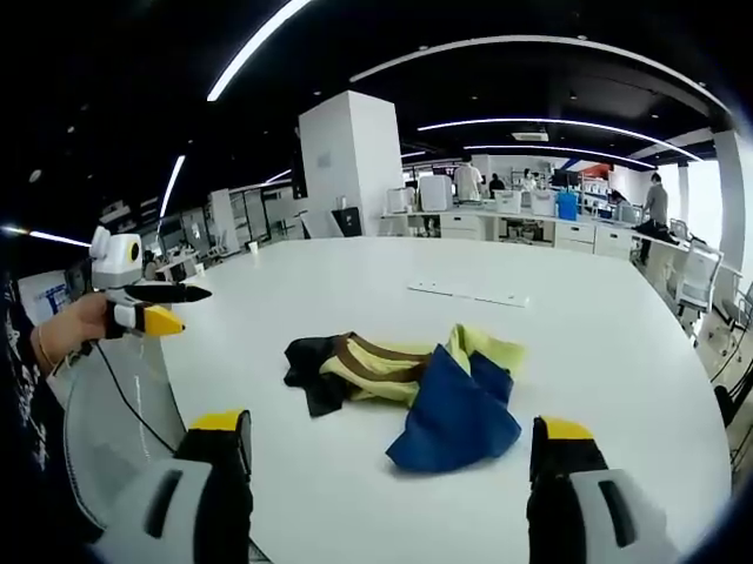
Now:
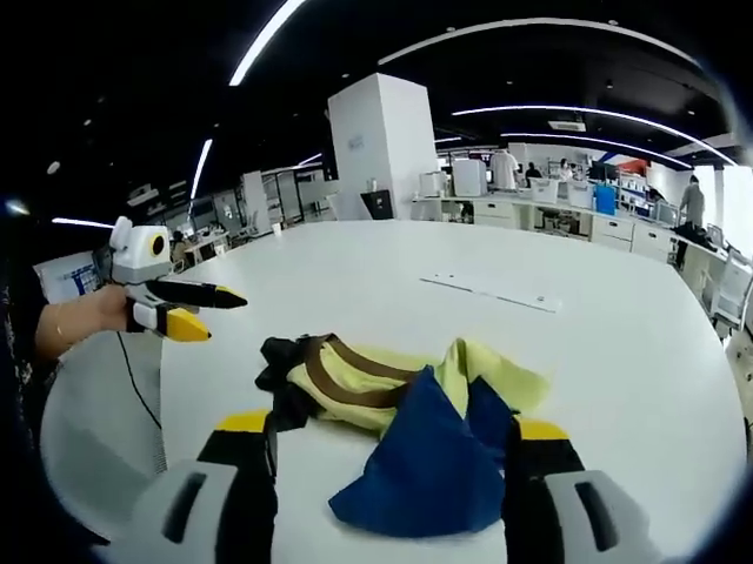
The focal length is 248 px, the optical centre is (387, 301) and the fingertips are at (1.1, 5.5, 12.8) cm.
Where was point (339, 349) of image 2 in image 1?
[361, 343]
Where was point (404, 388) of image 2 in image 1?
[419, 366]
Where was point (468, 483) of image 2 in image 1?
[485, 420]
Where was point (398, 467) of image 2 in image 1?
[431, 420]
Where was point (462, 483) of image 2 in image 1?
[481, 421]
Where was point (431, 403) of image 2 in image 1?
[447, 369]
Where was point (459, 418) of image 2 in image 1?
[469, 378]
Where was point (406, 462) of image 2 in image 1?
[437, 415]
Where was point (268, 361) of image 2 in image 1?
[291, 362]
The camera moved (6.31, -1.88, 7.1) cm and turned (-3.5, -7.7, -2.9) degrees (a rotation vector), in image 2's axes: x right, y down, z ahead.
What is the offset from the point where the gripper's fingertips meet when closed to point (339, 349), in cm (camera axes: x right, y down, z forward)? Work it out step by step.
Match in image 1: (361, 343)
Lens distortion: small
With the camera's turn undone = (361, 343) rotated by (3.5, 7.7, 2.9) degrees = (393, 327)
Parallax in x = 393 - 339 = 54 px
Pixels from centre = 393 - 387 = 6 px
Depth = (focal length * move right - pixels from centre * move ahead) / parallax = (248 * 6.31 - 6 * 7.1) / 54 = (1564.88 - 42.6) / 54 = 1522.28 / 54 = 28.2 cm
Right of the camera ~ -5.6 cm
Down from the camera ~ 5.6 cm
Offset = (right, down, depth) - fingertips = (-5.6, 5.6, 28.2) - (1.1, 5.5, 12.8) = (-6.7, 0.1, 15.4) cm
If I closed now, would that point be between the fingertips? no
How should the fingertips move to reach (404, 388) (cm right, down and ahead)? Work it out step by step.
Match in image 1: (419, 366)
Lens distortion: small
With the camera's turn undone = (419, 366) rotated by (3.5, 7.7, 2.9) degrees = (450, 354)
Parallax in x = 450 - 404 = 46 px
Pixels from centre = 450 - 387 = 63 px
Depth = (focal length * move right - pixels from centre * move ahead) / parallax = (248 * 6.31 - 63 * 7.1) / 46 = (1564.88 - 447.3) / 46 = 1117.58 / 46 = 24.3 cm
Right of the camera ~ 1.7 cm
Down from the camera ~ 9.0 cm
Offset = (right, down, depth) - fingertips = (1.7, 9.0, 24.3) - (1.1, 5.5, 12.8) = (0.6, 3.5, 11.5) cm
If I closed now, would that point be between the fingertips? no
